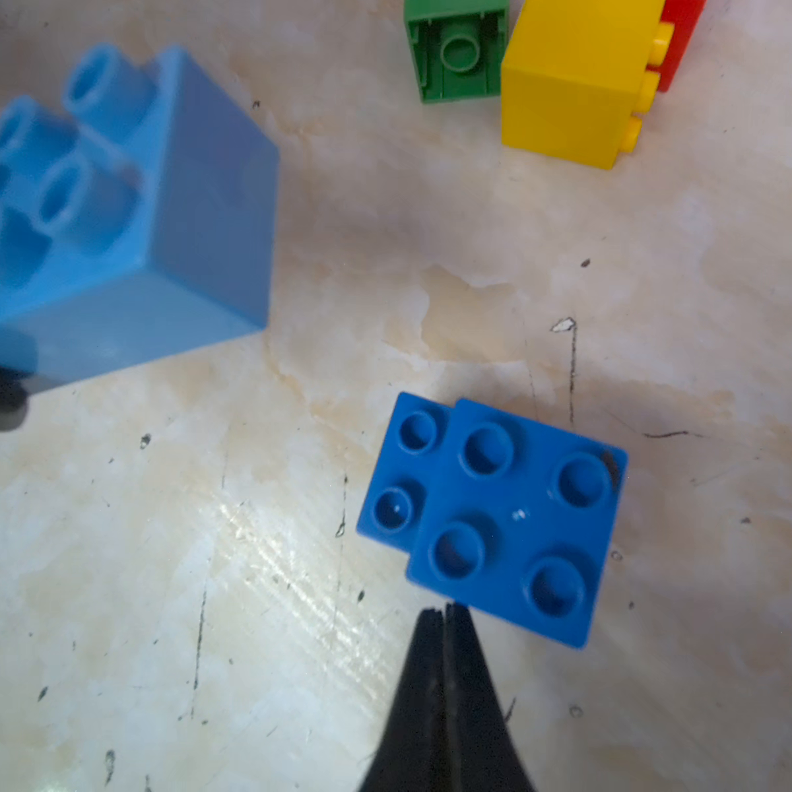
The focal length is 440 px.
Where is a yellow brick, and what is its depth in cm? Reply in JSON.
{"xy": [582, 51], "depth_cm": 12.5}
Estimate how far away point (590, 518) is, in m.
0.075
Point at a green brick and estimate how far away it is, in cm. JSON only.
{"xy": [459, 34], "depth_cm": 14.2}
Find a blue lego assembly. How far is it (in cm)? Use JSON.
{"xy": [85, 262], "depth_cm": 5.4}
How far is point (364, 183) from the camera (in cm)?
16.1
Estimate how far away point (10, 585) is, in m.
0.148
